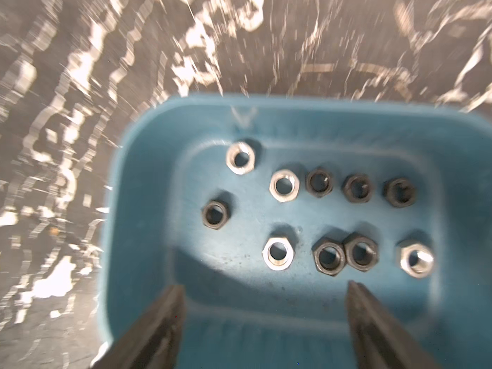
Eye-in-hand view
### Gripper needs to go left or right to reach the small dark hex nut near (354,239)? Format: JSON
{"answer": "right"}

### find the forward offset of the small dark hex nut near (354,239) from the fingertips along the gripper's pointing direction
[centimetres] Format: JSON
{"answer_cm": 7.6}

